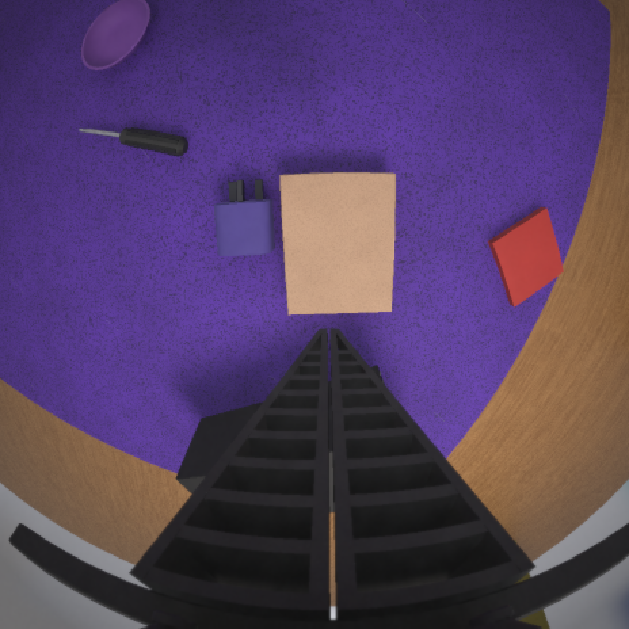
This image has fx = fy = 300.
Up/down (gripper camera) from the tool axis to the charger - up
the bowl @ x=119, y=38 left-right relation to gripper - left
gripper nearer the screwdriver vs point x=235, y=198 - point x=235, y=198
